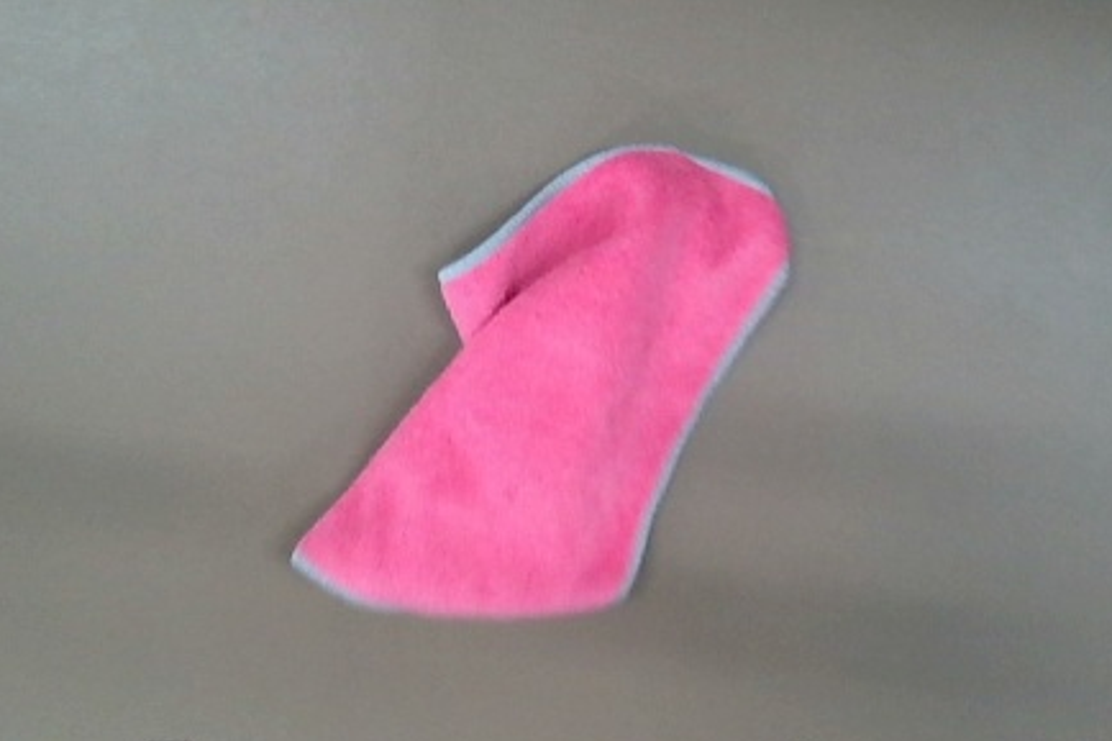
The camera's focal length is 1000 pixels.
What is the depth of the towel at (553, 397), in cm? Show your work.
True size ≈ 22.7 cm
Endpoints: (439, 614), (683, 151)
Size in the image = √((683 - 439)² + (614 - 151)²) = 523 px
Distance = focal length × true size / size in the image = 1000 × 22.7 / 523 = 43.4 cm
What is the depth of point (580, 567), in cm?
44.3
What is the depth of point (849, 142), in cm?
42.5
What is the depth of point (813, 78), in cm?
41.9
